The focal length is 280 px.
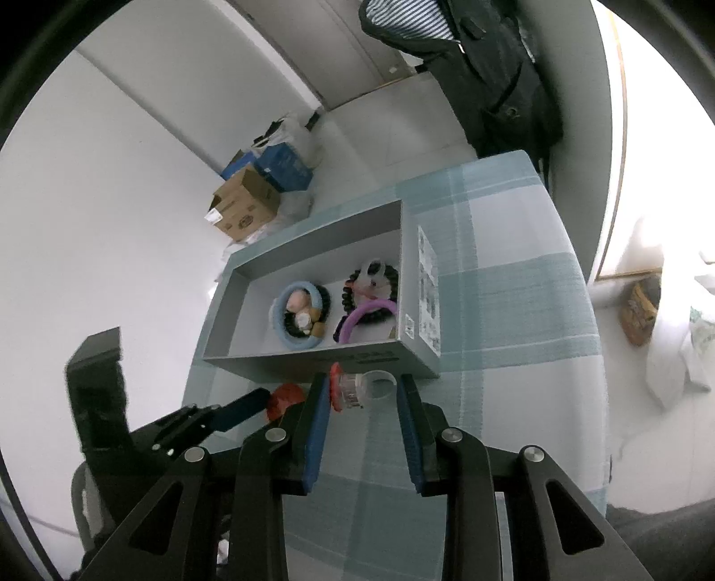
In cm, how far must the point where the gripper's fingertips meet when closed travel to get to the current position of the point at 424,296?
6.4

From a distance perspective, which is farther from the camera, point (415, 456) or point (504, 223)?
point (504, 223)

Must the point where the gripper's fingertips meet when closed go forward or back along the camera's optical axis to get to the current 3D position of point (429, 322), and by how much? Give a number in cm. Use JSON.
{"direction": "forward", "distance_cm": 3.0}

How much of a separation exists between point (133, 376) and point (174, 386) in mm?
184

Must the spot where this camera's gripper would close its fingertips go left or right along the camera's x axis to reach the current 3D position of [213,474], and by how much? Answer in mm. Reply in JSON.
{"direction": "left", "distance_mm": 46}

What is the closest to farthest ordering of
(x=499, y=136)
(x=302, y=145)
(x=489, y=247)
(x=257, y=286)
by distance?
(x=489, y=247) → (x=257, y=286) → (x=499, y=136) → (x=302, y=145)

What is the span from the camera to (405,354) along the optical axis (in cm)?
13.1

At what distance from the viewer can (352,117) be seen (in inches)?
64.28

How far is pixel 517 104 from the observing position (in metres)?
0.250

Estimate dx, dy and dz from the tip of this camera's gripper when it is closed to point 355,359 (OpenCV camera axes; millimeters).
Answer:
(-6, -11, 13)

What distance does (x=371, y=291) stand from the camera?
0.201m

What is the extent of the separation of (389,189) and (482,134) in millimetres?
234

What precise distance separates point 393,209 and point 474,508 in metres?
0.165

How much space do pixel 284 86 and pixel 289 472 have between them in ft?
8.306

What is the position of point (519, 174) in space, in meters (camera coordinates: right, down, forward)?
(0.139, -0.122, 0.196)

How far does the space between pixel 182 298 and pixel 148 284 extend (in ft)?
0.541

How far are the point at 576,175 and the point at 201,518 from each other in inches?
20.51

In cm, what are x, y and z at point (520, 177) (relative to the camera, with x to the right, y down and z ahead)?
(13.7, -11.7, 19.4)

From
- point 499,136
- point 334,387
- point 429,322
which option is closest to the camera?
point 334,387

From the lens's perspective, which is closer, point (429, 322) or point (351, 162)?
point (429, 322)

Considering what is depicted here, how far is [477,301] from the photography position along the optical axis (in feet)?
0.565

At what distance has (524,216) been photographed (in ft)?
0.581

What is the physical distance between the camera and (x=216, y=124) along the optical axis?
43.88 inches

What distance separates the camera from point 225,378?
0.277m

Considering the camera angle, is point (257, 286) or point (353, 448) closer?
point (353, 448)

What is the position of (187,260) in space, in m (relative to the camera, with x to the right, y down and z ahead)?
(-0.758, -0.212, 0.988)

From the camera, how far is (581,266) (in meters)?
0.386
